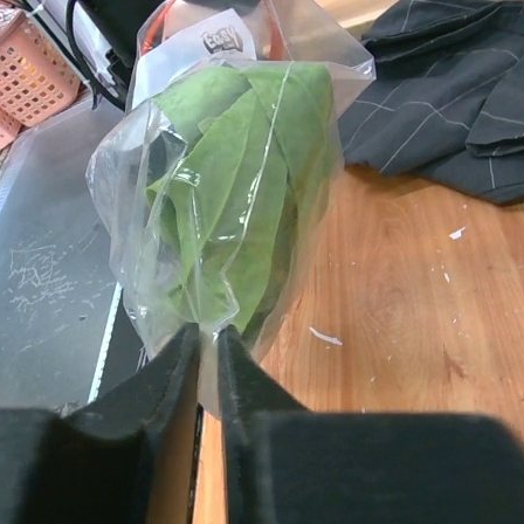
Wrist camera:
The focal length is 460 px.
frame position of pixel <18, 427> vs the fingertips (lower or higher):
lower
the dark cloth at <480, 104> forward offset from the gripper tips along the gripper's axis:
27.9 centimeters
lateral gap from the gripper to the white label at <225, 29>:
0.5 centimeters right
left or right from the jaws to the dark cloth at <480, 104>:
right
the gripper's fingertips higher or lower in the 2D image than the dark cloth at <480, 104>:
lower
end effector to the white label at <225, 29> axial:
16.8 centimeters
